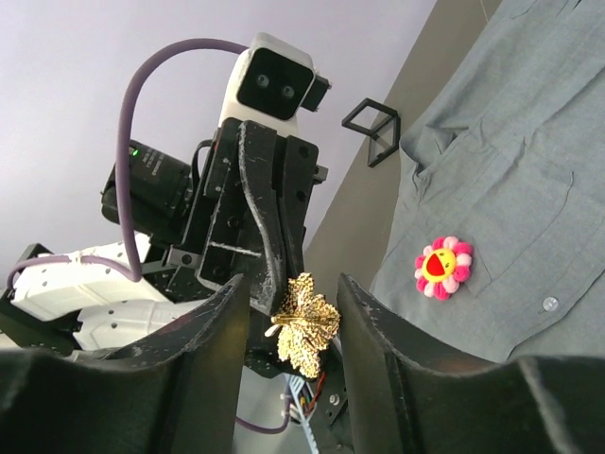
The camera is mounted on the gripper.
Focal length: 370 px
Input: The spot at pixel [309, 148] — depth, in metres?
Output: 0.235
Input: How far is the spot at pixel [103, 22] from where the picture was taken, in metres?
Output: 0.597
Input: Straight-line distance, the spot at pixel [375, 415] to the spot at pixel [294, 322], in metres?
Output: 0.073
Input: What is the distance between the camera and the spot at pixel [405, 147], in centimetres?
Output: 53.8
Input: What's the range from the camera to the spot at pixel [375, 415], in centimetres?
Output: 7.6
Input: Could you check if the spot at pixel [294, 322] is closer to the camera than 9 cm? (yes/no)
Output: no
